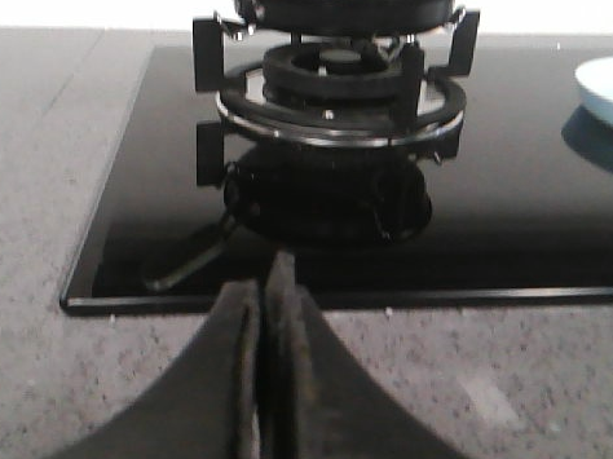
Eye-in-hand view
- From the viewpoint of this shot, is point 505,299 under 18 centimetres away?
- No.
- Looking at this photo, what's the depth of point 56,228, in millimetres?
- Somewhere near 297 millimetres.
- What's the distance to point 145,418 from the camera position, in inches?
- It's about 2.8 inches away.
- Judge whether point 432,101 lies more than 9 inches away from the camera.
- Yes.
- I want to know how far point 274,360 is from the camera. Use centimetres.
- The depth is 10.6 centimetres.
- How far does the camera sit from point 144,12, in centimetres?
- 67.0 centimetres, roughly.
